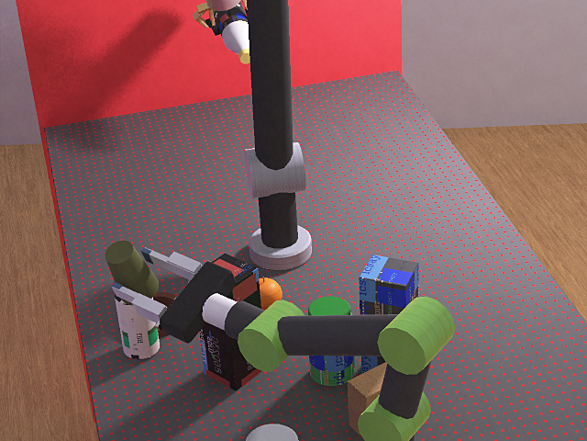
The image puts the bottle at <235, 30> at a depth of 8 ft.
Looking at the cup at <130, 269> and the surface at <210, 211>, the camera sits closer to the cup at <130, 269>.
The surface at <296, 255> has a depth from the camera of 8 ft.
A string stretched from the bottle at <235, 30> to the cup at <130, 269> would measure 3 ft.
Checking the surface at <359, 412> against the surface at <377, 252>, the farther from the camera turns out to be the surface at <377, 252>.
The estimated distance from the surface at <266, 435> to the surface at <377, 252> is 2 ft.
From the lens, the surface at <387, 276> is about 6 ft away.
